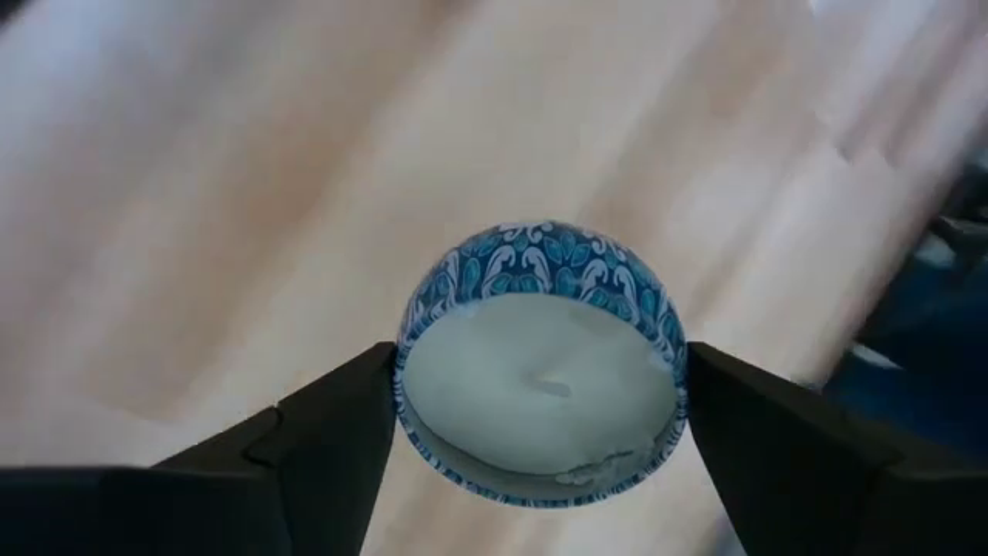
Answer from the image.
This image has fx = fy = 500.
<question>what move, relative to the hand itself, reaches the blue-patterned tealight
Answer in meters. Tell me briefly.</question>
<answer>Move 0.002m to the left, 0.008m up and 0.011m back.</answer>
